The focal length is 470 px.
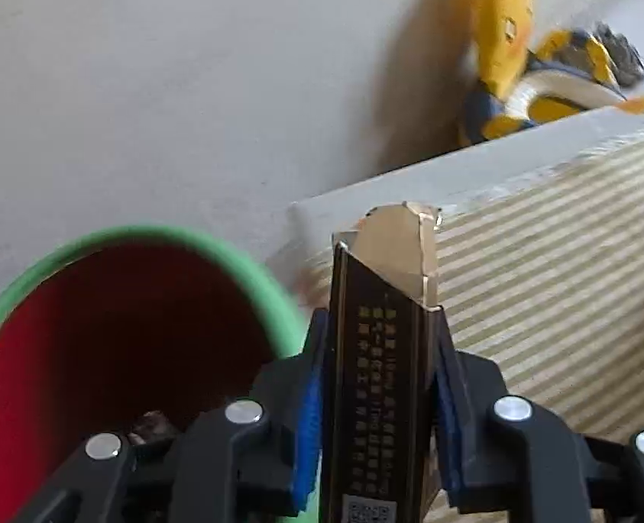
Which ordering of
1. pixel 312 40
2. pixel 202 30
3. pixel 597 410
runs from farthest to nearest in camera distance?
pixel 312 40 > pixel 202 30 > pixel 597 410

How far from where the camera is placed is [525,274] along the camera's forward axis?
252 millimetres

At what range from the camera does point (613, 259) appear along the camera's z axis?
246 millimetres

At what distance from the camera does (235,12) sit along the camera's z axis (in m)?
0.393

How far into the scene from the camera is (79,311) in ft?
1.033

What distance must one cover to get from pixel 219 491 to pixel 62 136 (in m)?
0.386

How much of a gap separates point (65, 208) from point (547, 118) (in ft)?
2.391

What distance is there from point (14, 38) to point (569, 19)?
113.2 cm

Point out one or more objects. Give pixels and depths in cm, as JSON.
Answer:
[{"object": "bin", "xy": [2, 336], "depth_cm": 26.8}, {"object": "bench", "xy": [613, 221], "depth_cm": 25.7}, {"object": "slim dark carton", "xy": [380, 412], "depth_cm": 9.2}]

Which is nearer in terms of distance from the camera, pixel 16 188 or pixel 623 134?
pixel 623 134

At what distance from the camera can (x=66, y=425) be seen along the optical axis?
0.330 meters

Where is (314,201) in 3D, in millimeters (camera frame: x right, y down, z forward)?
(-5, -39, 302)

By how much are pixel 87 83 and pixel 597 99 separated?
2.590 ft

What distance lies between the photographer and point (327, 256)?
279 mm

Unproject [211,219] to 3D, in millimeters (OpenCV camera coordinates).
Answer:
(-134, -49, 559)

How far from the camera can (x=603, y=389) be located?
212 mm

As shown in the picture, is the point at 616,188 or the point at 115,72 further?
the point at 115,72

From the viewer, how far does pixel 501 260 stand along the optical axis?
25.9 cm
